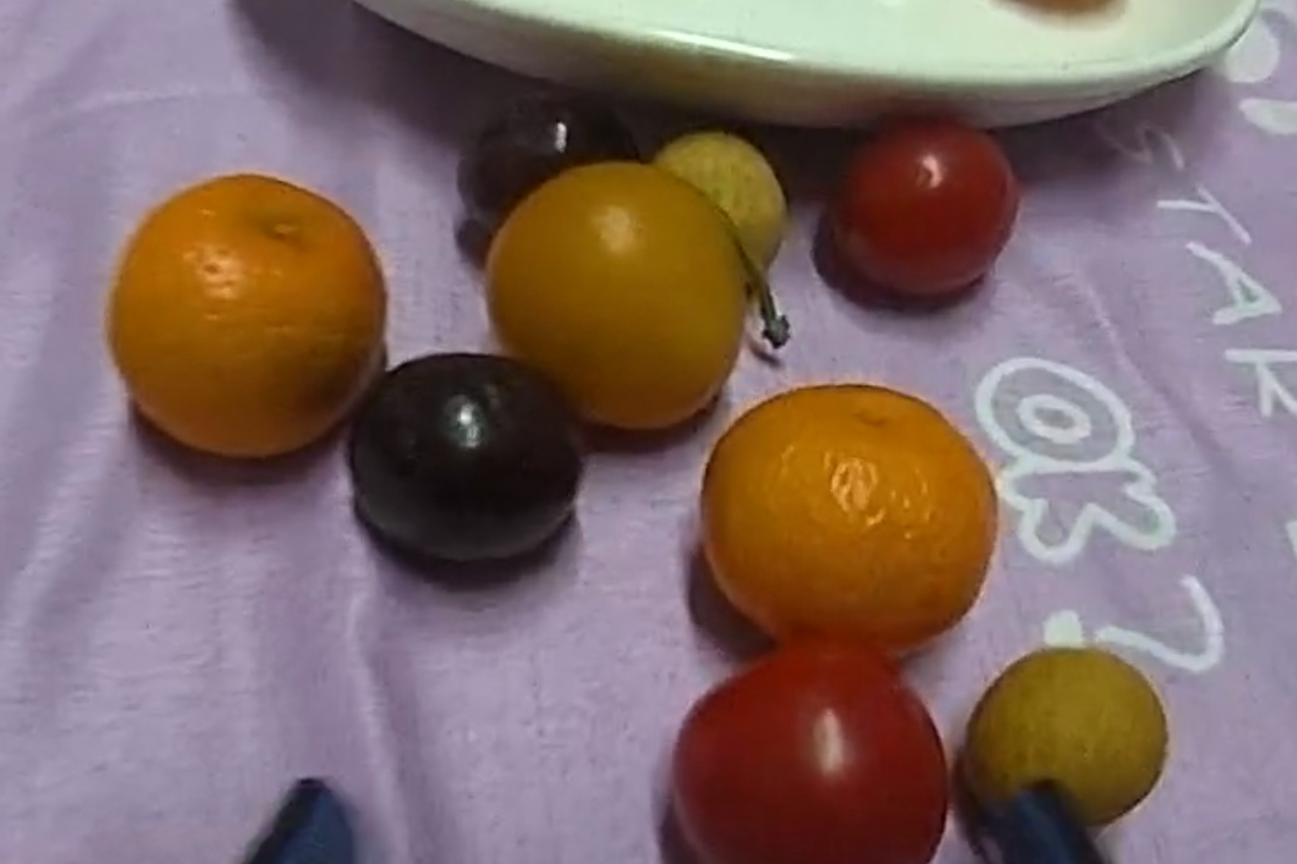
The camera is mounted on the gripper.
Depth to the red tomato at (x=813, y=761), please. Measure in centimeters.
The camera is 10.8 cm from the red tomato at (x=813, y=761).
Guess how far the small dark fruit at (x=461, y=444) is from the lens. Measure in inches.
Roughly 5.1 in from the viewpoint.
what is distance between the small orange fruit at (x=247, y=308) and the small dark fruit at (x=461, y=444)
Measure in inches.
Close to 1.4 in.
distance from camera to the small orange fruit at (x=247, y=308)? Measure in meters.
0.130 m.
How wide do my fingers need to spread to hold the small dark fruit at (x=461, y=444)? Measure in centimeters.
2.9 cm wide.
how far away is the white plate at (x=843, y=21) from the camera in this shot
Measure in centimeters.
The camera is 21.2 cm from the white plate at (x=843, y=21).
